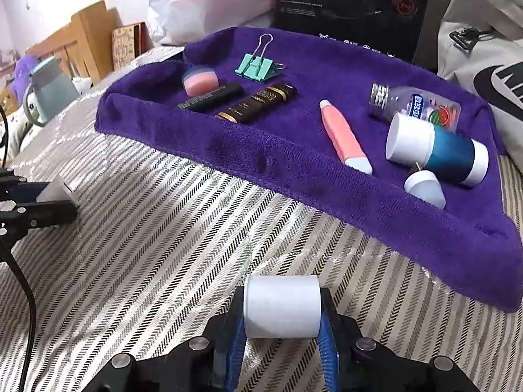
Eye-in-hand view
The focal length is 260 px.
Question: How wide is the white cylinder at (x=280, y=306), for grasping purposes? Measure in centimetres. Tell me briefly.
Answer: I'd say 3.1 centimeters.

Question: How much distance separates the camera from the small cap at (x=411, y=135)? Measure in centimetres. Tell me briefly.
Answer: About 14.6 centimeters from the camera.

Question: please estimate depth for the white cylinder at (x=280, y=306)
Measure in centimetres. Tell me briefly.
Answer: 10.1 centimeters, roughly.

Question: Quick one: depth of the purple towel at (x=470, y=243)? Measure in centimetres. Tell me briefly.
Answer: Roughly 10.5 centimeters from the viewpoint.

